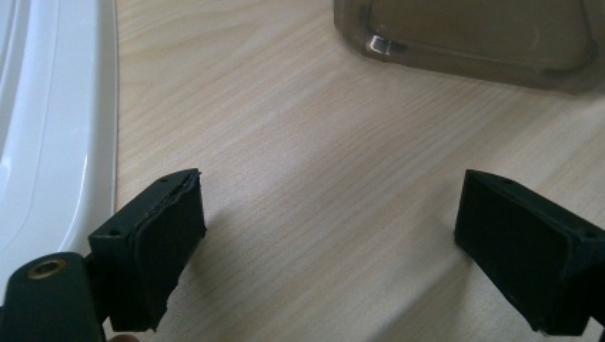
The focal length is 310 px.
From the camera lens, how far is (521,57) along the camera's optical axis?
0.139 metres

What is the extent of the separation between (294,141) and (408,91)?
0.179 ft

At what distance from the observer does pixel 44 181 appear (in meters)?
0.112

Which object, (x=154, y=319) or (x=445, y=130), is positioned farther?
(x=445, y=130)

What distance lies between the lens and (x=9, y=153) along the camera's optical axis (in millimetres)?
118

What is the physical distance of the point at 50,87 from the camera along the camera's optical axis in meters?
0.128

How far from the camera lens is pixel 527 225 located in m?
0.067

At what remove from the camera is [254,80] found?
135mm

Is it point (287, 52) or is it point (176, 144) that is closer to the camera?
point (176, 144)

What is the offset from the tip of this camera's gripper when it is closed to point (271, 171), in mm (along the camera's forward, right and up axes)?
(2, -21, 7)

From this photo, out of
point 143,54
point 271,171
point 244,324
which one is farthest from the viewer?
point 143,54

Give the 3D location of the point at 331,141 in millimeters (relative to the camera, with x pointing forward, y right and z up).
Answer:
(121, 11, 11)

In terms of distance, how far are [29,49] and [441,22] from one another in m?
0.192

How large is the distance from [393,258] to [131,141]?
0.349 ft

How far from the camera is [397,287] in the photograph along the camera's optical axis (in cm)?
9.8

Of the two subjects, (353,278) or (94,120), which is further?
(94,120)

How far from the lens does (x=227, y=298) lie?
0.316ft

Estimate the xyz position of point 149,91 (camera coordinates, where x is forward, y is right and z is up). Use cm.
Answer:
(13.2, -6.6, 3.4)

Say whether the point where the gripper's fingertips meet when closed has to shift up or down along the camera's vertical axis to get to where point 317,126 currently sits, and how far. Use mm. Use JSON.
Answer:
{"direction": "up", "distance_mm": 25}

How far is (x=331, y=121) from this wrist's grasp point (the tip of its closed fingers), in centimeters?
3.0

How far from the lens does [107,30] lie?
0.483 feet

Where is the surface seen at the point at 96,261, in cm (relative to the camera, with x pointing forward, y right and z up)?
(6.1, -4.1, -1.8)

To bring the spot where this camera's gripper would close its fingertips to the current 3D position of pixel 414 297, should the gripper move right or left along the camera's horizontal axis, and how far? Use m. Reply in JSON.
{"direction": "right", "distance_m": 0.026}

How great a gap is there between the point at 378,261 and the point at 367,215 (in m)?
0.016

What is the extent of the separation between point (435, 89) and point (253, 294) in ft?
0.361

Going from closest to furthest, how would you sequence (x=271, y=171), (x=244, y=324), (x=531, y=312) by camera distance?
(x=531, y=312)
(x=244, y=324)
(x=271, y=171)

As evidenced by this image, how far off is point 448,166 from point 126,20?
16.5 cm
